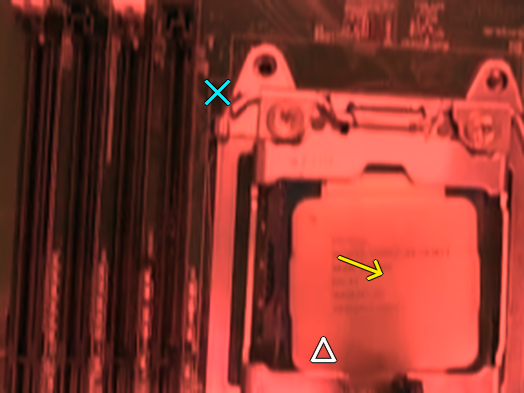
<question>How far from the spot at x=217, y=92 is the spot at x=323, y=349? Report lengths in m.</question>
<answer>0.063 meters</answer>
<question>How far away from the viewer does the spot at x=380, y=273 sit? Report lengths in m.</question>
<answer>0.164 meters</answer>
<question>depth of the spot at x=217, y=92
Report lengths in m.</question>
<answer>0.168 meters</answer>
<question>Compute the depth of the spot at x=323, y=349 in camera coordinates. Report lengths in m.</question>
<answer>0.165 meters</answer>
